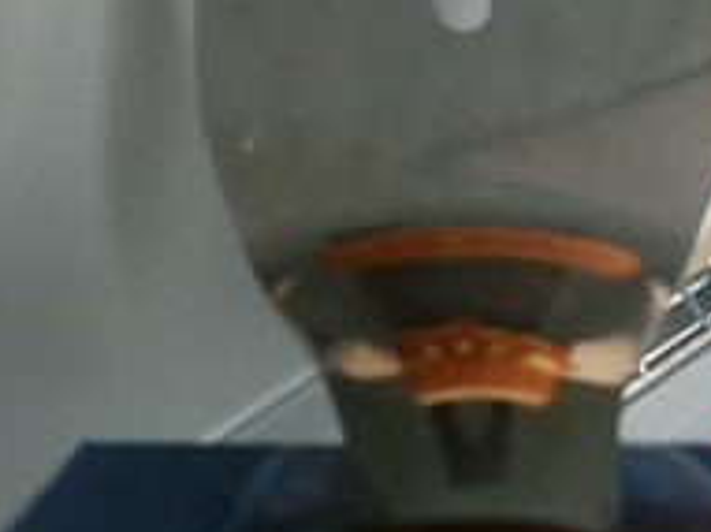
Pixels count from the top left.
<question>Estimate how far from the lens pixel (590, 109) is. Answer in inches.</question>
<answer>Roughly 3.7 inches.</answer>
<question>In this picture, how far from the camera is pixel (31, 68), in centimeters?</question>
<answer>Pixel (31, 68) sits about 13.7 centimeters away.</answer>
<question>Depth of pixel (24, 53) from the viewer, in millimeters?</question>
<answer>I'd say 138 millimeters.</answer>
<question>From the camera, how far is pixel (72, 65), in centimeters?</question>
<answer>13.8 centimeters from the camera.</answer>
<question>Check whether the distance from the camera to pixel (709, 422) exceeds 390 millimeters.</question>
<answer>nope</answer>
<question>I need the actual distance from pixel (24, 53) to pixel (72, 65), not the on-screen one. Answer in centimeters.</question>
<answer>roughly 0.6 centimeters</answer>
